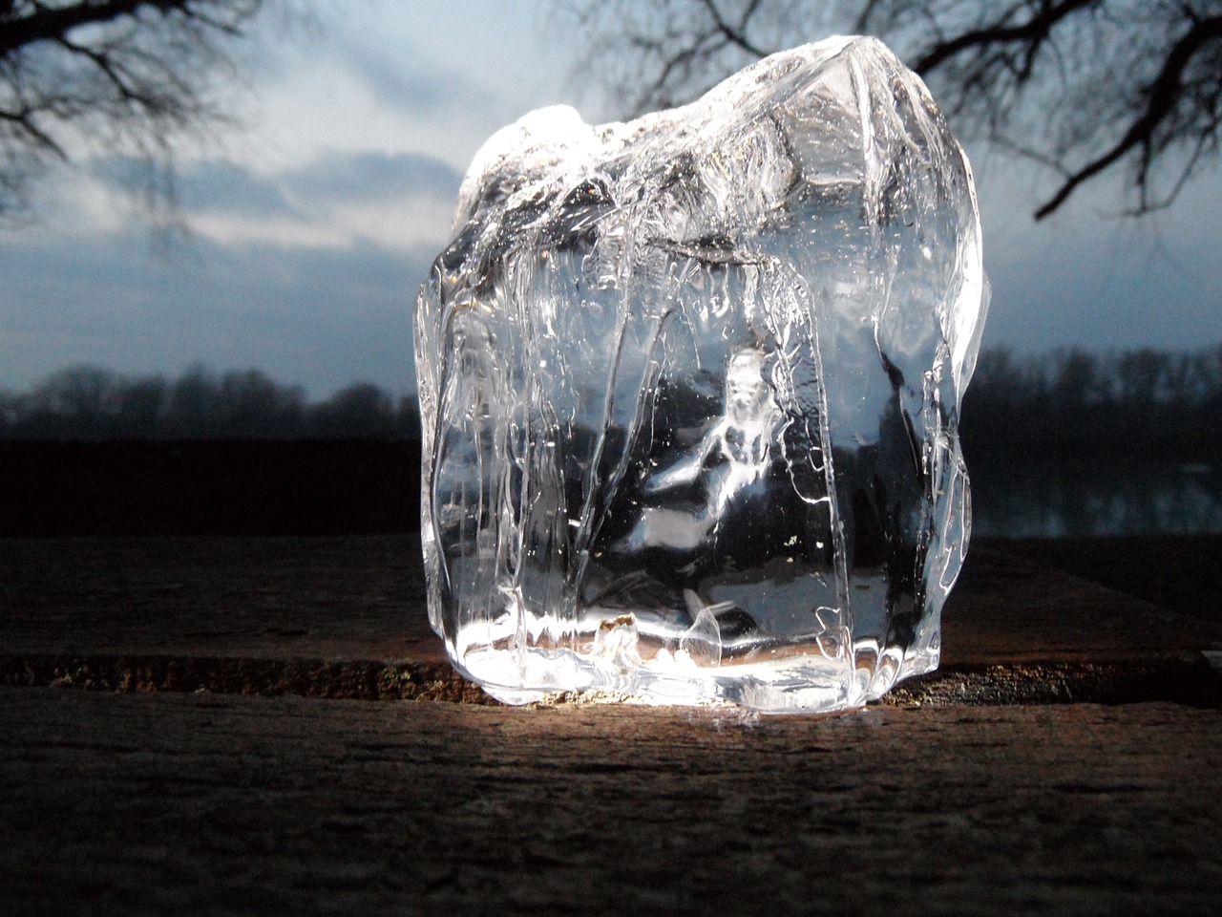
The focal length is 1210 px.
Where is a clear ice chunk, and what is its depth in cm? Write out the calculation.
Location: (704, 390)
Edges: (597, 689), (836, 38)
Size in pixels = √((836 - 597)² + (689 - 38)²) = 693 px
True size ≈ 13.5 cm
Depth = focal length × true size / size in pixels = 1210 × 13.5 / 693 = 23.6 cm
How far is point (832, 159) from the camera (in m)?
0.234
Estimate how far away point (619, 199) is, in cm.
24.3
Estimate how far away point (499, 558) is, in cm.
24.1
